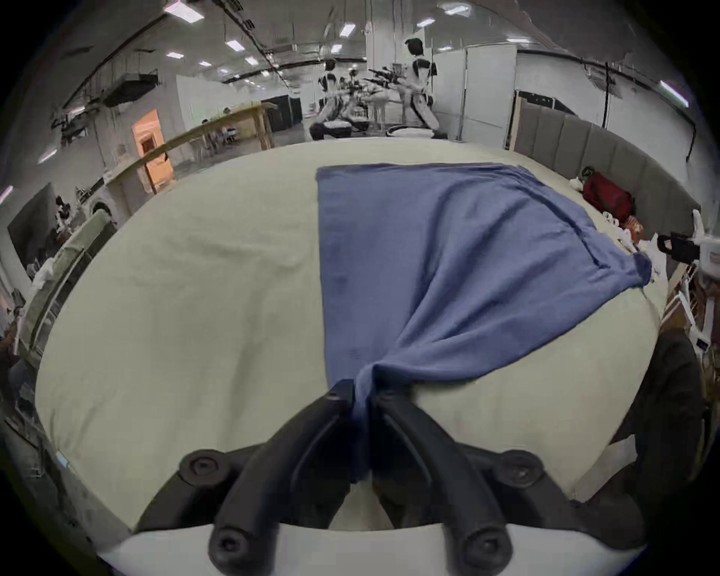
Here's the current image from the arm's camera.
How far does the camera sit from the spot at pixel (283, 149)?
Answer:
About 73.0 centimetres
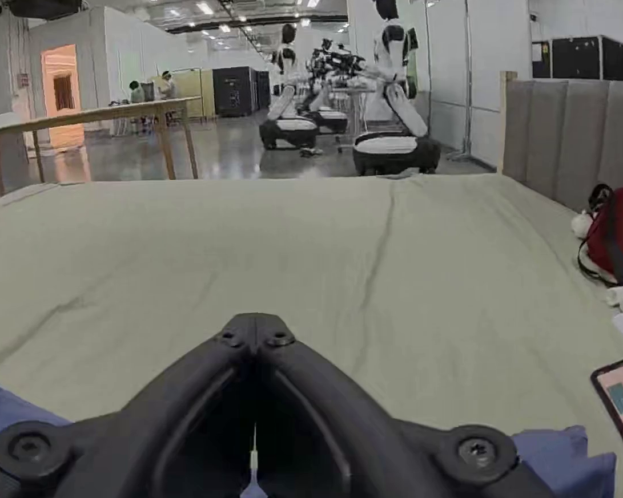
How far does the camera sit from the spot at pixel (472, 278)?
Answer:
About 52.1 centimetres
